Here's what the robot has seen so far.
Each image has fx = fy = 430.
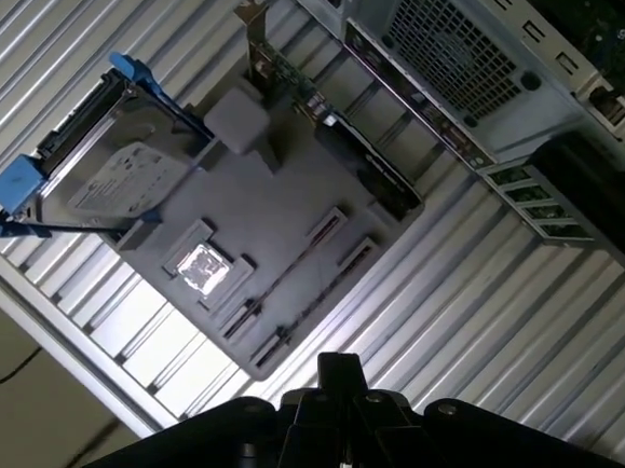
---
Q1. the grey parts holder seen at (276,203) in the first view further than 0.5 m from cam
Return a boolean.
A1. false

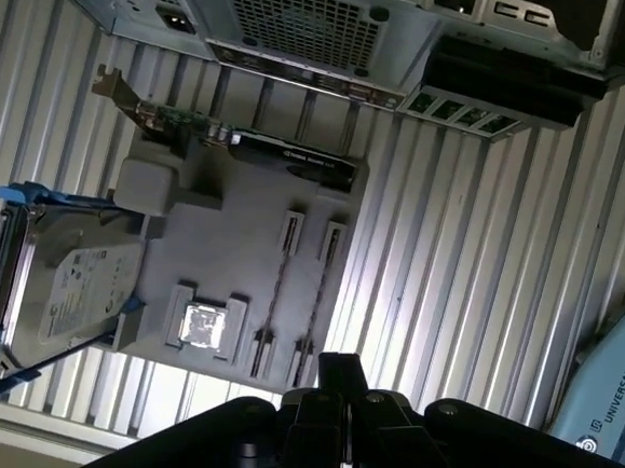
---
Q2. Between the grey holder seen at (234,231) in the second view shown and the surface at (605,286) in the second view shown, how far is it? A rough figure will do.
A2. I get 0.33 m.

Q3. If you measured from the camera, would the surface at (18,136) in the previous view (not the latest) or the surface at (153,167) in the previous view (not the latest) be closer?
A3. It's the surface at (153,167) in the previous view (not the latest).

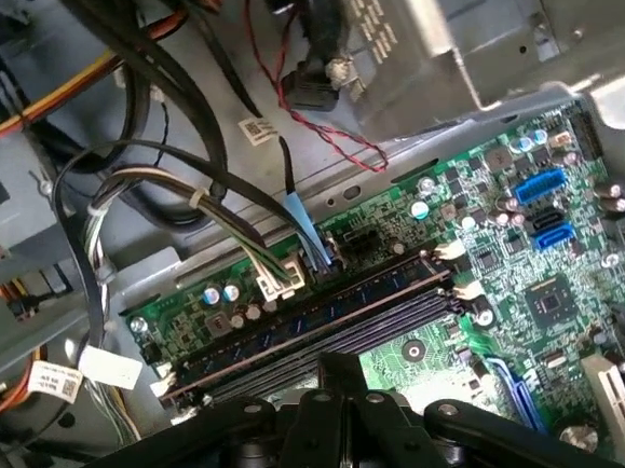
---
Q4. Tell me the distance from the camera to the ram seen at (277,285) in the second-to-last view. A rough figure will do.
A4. Estimated at 0.36 m.

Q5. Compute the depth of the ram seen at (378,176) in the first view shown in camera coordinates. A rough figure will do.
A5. The ram seen at (378,176) in the first view shown sits about 0.30 m away.

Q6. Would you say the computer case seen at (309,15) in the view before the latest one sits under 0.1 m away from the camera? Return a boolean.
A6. false

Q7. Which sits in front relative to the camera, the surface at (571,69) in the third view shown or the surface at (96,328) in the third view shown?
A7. That's the surface at (571,69) in the third view shown.

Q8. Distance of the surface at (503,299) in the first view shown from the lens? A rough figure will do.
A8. That's 0.38 m.

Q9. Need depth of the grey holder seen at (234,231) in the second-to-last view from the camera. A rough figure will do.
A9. Close to 0.37 m.

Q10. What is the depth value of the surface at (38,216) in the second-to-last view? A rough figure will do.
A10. Somewhere near 0.23 m.

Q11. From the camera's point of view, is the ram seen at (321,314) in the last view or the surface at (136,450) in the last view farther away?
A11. It would be the ram seen at (321,314) in the last view.

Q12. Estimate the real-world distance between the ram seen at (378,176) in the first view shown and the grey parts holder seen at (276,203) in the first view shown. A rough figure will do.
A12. My estimate is 0.10 m.

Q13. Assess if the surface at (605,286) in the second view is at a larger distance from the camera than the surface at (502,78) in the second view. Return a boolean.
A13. true

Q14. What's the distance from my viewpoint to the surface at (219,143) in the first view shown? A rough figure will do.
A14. Maybe 0.34 m.

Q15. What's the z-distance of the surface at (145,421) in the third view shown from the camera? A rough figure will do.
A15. I'd estimate 0.23 m.

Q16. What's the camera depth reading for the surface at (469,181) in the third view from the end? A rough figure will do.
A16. 0.37 m from the camera.

